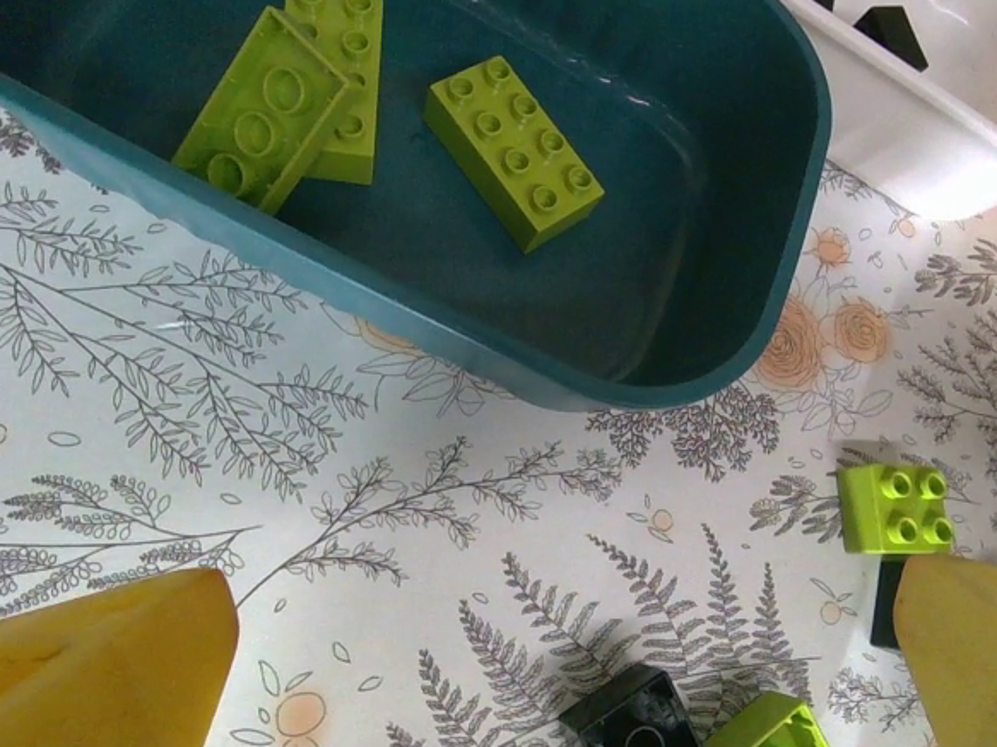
Q1. If the lime brick at column 281, row 99 started tipping sideways toward the lime-green lego at column 483, row 111, which side of the lime brick at column 281, row 99, right or left as the camera sees it, would need a brace?
A1. right

Q2. In a copy of this image mirrored top-to-bottom, is the lime brick at column 281, row 99 to the left or right of the lime-green lego at column 483, row 111?
A2. left

